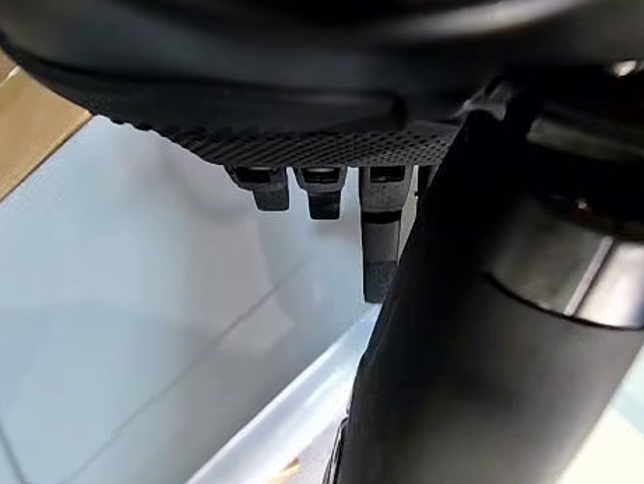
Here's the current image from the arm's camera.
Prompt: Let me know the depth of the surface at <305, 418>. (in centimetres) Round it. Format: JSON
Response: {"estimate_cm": 18}

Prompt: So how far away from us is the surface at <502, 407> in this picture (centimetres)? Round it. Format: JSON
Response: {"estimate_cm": 6}

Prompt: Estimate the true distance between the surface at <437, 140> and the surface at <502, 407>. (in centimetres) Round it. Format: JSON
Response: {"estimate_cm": 4}

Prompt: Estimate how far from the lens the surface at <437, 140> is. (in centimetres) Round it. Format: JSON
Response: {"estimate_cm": 7}

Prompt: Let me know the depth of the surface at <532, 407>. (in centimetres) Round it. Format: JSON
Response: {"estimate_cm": 6}

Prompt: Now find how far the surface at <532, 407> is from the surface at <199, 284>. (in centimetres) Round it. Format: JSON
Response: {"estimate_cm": 19}

